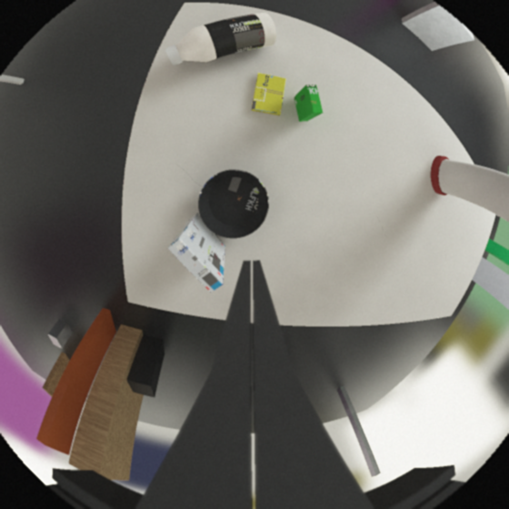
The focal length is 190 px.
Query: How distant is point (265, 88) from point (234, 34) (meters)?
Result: 0.087
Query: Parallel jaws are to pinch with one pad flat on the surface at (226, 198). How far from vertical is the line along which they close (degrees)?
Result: 0
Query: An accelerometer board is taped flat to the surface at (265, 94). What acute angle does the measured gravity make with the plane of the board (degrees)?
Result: 90
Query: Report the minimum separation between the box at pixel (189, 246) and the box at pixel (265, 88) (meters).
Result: 0.159
